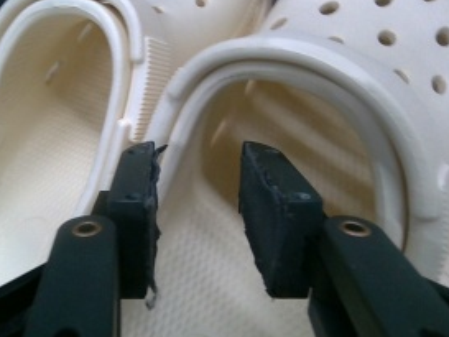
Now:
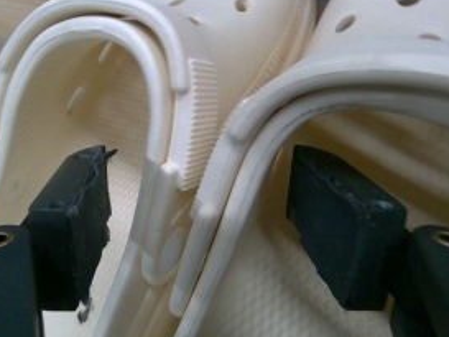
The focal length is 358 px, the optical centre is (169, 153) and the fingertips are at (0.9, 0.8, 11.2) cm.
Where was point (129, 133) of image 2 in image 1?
[99, 106]
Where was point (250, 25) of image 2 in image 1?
[206, 19]
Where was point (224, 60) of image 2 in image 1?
[179, 44]
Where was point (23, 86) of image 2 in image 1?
[10, 50]
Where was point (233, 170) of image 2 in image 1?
[169, 123]
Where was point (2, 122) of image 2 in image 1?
out of view
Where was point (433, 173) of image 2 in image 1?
[343, 154]
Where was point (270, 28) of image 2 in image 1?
[223, 24]
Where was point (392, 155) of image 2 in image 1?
[314, 137]
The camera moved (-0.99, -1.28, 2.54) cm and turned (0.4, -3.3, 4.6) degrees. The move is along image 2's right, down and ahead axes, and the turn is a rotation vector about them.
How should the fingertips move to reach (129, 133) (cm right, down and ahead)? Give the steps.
In image 1: (99, 106)
Lens distortion: small, but the point shifts too little to triangulate reliably
Estimated depth ≈ 19.8 cm
Right of the camera = (x − centre x) × depth / focal length = (129 − 169) × 19.8 / 358 = -2.2 cm
Down from the camera = (y − centre y) × depth / focal length = (133 − 153) × 19.8 / 358 = -1.1 cm
Offset = (right, down, depth) − fingertips = (-2.2, -1.1, 19.8) − (0.9, 0.8, 11.2) = (-3.1, -1.9, 8.6) cm
Between the fingers? no
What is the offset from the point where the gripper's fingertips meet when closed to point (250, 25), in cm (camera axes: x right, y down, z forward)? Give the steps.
In image 1: (206, 19)
Lens distortion: small
With the camera's turn undone = (206, 19) rotated by (-0.4, 3.3, -4.6) degrees = (216, 18)
Shift in x = 216 − 250 = -34 px
Pixels from centre = 216 − 169 = 47 px
Depth = (focal length × move right − pixels from centre × move ahead) / shift = (358 × (-0.99) − 47 × 2.54) / (-34) = (-354.42 − 119.38) / (-34) = -473.8 / (-34) = 13.9 cm
Right of the camera = (x − centre x) × depth / focal length = (250 − 169) × 13.9 / 358 = 3.1 cm
Down from the camera = (y − centre y) × depth / focal length = (25 − 153) × 13.9 / 358 = -5.0 cm
Offset = (right, down, depth) − fingertips = (3.1, -5.0, 13.9) − (0.9, 0.8, 11.2) = (2.2, -5.8, 2.7) cm
Between the fingers? no
